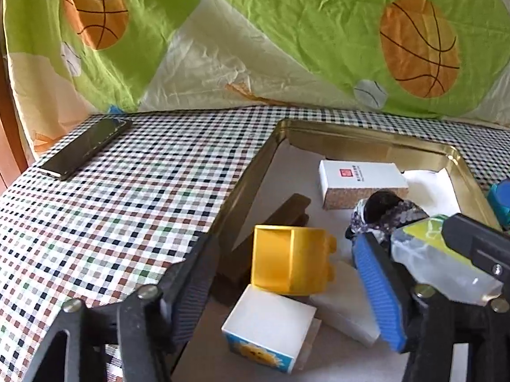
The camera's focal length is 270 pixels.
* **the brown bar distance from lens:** 7.9 inches
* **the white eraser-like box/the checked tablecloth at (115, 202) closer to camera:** the white eraser-like box
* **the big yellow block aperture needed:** 1.6 inches
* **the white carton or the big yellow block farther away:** the white carton
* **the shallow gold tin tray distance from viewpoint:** 8.7 inches
